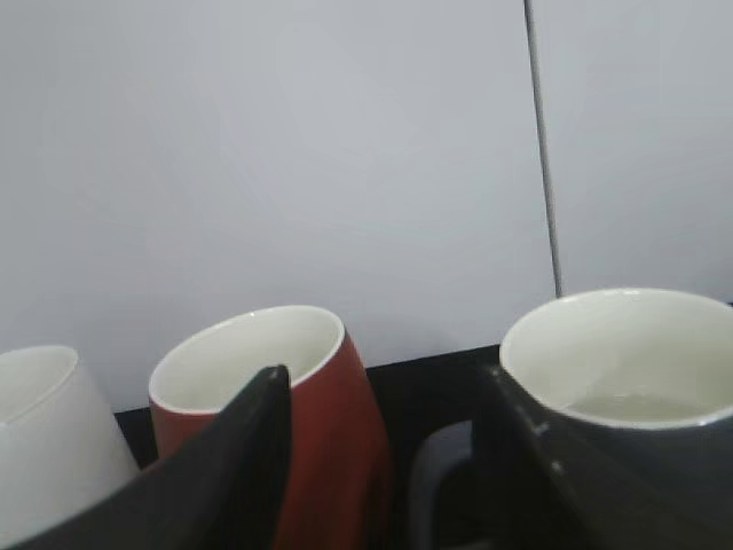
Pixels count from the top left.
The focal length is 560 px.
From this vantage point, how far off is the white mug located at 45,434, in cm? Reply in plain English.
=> The distance from the camera to the white mug located at 45,434 is 22.2 centimeters.
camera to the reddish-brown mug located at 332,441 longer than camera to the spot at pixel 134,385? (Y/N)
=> N
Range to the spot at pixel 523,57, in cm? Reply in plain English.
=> The spot at pixel 523,57 sits 31.5 centimeters from the camera.
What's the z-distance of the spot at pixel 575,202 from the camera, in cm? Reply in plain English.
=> In this image, the depth of the spot at pixel 575,202 is roughly 34.0 centimeters.
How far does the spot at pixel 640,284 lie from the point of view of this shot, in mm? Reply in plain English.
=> The distance between the lens and the spot at pixel 640,284 is 356 millimeters.
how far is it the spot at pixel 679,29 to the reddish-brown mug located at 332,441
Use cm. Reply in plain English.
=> Straight-line distance, the spot at pixel 679,29 to the reddish-brown mug located at 332,441: 28.5 centimeters.
